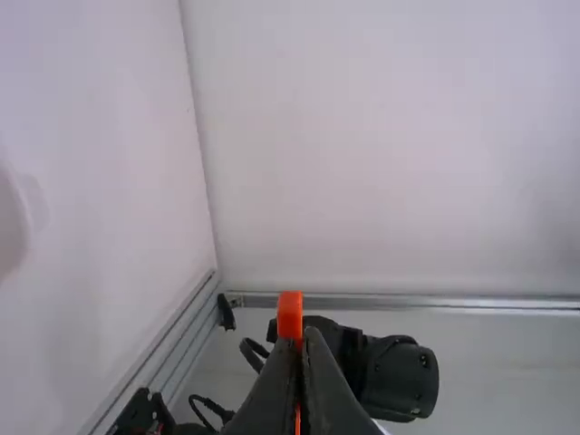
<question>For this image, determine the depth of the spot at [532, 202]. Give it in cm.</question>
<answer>Roughly 85.4 cm</answer>
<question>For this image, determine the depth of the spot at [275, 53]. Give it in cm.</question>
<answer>Roughly 82.6 cm</answer>
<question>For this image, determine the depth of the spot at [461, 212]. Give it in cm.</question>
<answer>Roughly 88.5 cm</answer>
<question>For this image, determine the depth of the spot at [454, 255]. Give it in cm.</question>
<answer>Roughly 92.3 cm</answer>
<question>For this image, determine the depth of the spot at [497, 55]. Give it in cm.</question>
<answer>Roughly 76.4 cm</answer>
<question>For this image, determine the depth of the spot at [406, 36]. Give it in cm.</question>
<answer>Roughly 77.6 cm</answer>
